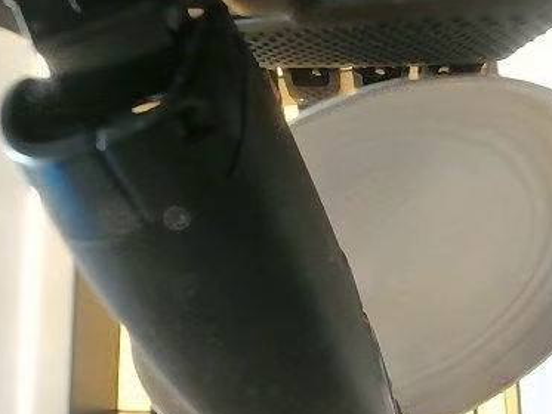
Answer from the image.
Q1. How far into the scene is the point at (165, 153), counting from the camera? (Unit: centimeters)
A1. ~5.7 centimeters

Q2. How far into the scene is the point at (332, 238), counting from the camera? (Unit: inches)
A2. ~3.0 inches

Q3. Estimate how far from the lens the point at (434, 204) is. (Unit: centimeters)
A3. ~16.7 centimeters

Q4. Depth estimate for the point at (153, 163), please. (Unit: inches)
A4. ~2.2 inches

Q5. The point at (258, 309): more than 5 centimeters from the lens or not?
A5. Yes

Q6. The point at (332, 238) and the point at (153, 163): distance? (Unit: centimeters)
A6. ~3.3 centimeters

